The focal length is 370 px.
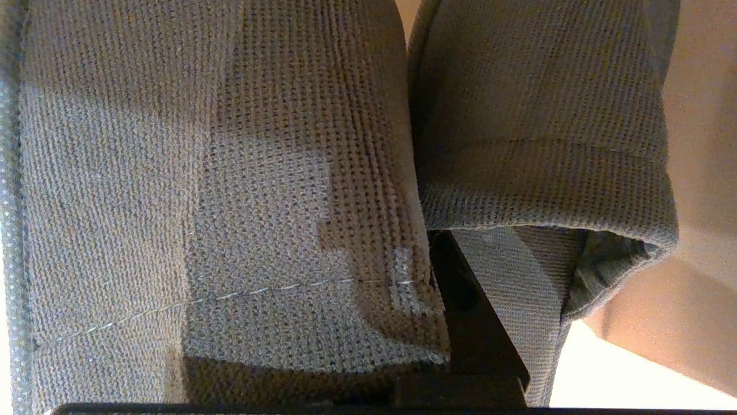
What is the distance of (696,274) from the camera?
0.152 metres

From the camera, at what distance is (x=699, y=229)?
152 mm

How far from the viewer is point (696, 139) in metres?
0.155

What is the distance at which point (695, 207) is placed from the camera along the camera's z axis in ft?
0.502

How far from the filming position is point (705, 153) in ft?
0.498

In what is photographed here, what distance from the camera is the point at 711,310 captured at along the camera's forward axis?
14.8 cm
